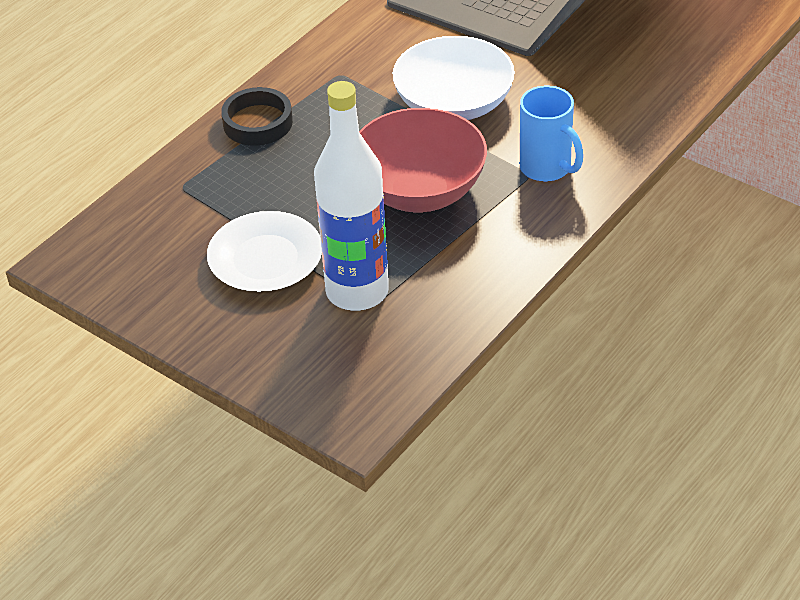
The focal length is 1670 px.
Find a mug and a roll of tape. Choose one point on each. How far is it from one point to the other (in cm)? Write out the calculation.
Mug: at (548, 134), depth ≈ 206.7 cm
Roll of tape: at (262, 132), depth ≈ 217.8 cm
Gap across the image ≈ 36.4 cm
Depth gap = 217.8 - 206.7 = 11.1 cm
Straight-line distance = √(gap across the image² + depth gap²) = √(36.4² + 11.1²) = 38.1 cm
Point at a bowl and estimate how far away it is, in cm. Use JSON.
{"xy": [425, 157], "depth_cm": 214.8}
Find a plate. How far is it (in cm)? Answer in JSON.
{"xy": [264, 251], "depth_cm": 204.5}
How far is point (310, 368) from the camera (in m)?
1.914
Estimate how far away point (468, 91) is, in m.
2.249
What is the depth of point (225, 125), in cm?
219.7
